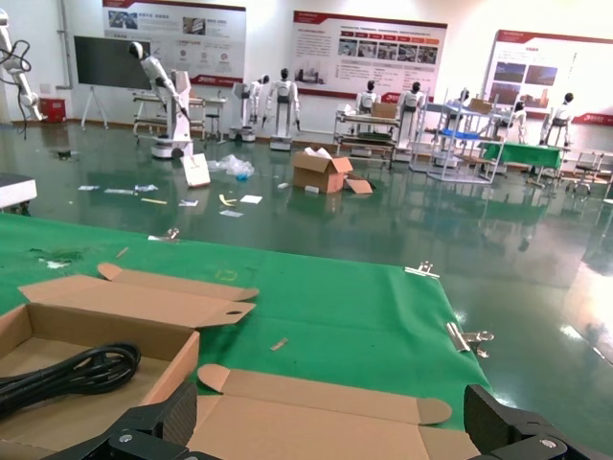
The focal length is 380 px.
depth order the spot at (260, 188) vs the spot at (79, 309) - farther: The spot at (260, 188)
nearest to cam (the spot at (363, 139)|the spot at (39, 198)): The spot at (39, 198)
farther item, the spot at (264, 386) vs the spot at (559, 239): The spot at (559, 239)
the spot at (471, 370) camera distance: 0.5 m
